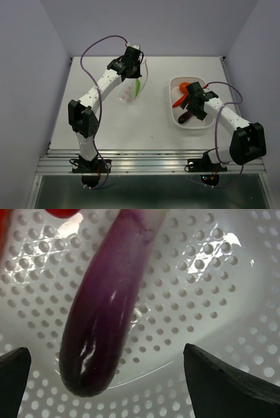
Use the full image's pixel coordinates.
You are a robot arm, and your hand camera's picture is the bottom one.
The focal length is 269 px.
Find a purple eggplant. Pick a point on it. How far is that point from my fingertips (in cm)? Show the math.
Where the fingertips would meet: pixel (105, 352), depth: about 14.9 cm
Purple eggplant: pixel (104, 323), depth: about 16.9 cm
Ahead = object depth - fingertip depth = 16.9 - 14.9 = 2.0 cm
Right of the fingertips: about -0.2 cm
Down from the fingertips: about -1.6 cm
Distance = sqrt(ahead^2 + right^2 + down^2) = sqrt(2.0^2 + (-0.2)^2 + (-1.6)^2) = 2.6 cm
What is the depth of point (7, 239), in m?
0.196
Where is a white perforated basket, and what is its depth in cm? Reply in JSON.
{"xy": [249, 255], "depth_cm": 18.7}
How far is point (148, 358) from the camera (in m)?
0.230
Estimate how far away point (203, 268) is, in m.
0.195
